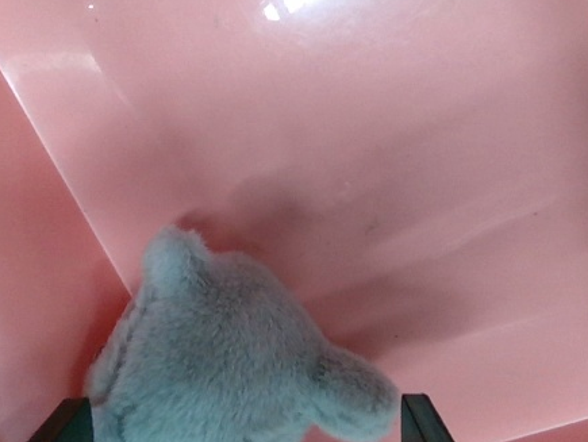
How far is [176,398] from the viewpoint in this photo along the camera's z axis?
0.169 meters

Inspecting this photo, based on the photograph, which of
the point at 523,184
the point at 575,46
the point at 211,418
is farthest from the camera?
the point at 523,184

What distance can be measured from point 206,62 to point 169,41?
0.64 inches

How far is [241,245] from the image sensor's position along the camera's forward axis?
9.04 inches

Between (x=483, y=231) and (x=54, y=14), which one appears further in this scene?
(x=483, y=231)

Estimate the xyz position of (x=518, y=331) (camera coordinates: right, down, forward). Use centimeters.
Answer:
(10.1, 5.0, 23.7)

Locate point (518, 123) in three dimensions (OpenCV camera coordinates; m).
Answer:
(0.087, -0.038, 0.204)

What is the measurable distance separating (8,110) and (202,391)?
0.466 feet

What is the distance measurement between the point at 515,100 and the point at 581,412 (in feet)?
0.505

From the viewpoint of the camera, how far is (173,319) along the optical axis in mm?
180

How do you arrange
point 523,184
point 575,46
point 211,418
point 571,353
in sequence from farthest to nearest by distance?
point 571,353, point 523,184, point 575,46, point 211,418

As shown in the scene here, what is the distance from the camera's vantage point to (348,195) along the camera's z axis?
0.718 ft

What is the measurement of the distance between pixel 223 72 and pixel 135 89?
3.7cm

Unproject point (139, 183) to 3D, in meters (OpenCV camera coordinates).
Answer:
(-0.066, -0.016, 0.222)

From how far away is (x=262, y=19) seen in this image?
196 millimetres

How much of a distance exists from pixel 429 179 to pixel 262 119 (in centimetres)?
7.2

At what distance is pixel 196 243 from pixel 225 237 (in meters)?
0.035

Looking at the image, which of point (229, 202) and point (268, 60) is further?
point (229, 202)

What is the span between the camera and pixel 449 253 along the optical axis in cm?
22.5

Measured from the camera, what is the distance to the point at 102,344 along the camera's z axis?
230 mm

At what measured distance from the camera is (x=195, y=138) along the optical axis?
0.214m

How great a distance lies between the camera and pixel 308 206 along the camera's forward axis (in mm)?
221
